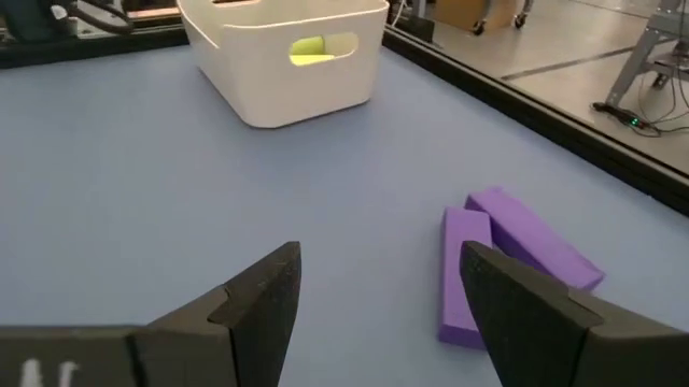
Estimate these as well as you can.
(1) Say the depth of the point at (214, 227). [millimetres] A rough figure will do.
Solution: 201
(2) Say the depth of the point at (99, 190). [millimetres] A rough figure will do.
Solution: 222
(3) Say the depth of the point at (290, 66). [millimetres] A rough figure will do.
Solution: 250
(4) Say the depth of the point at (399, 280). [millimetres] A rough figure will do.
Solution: 178
